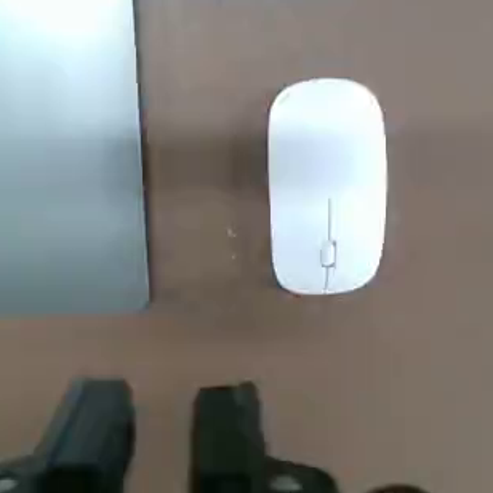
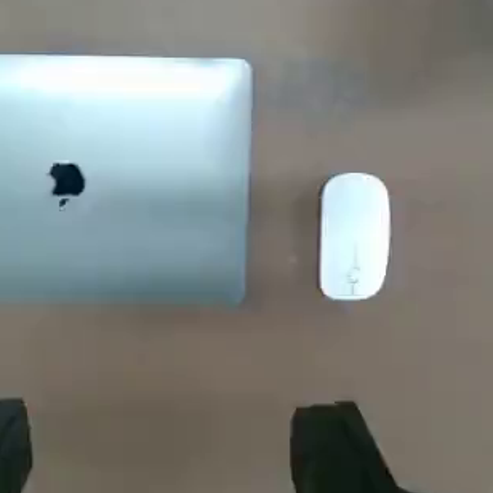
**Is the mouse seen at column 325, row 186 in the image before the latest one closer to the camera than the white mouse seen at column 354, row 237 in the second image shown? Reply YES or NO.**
YES

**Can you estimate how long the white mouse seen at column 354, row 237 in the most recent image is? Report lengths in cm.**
11.1 cm

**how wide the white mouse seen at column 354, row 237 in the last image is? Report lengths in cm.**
6.2 cm

